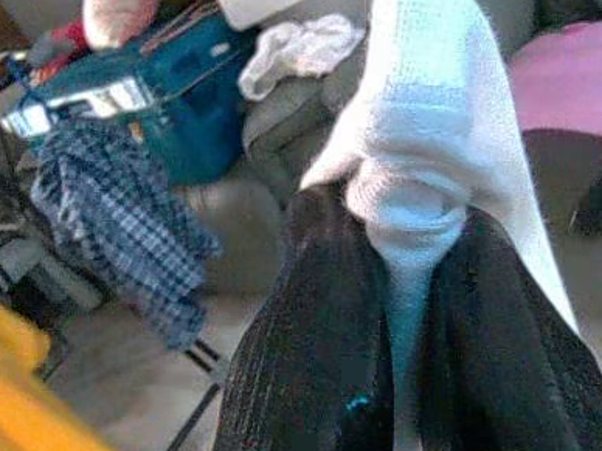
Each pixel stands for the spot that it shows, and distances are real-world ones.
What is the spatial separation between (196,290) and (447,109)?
832 mm

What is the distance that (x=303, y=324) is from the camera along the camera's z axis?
0.065 meters

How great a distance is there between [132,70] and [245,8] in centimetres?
24.0

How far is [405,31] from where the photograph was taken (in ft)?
0.223

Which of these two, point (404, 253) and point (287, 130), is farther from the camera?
point (287, 130)

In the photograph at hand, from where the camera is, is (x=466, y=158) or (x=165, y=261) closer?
(x=466, y=158)

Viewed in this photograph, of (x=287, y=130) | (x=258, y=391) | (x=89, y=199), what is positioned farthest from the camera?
(x=287, y=130)

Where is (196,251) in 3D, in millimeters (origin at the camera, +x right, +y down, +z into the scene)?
(-142, 35, 878)

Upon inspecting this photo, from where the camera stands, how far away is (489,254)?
2.78 inches

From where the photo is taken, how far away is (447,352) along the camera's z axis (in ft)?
0.220

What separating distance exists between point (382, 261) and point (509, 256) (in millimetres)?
15

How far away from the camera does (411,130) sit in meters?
0.069

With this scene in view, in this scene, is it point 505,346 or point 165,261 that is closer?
point 505,346

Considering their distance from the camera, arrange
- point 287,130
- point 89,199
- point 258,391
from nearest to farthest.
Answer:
point 258,391 < point 89,199 < point 287,130

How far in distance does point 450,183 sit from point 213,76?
3.891 ft

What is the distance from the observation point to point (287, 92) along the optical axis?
3.565ft

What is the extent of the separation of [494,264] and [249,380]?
30 millimetres

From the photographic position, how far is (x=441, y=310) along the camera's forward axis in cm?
6.9

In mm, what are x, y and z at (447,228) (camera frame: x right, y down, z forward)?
(17, 0, 73)

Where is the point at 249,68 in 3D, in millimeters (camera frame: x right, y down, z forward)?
(-90, -274, 1089)

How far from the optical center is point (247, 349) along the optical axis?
0.067 m

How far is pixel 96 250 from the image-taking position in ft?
2.695
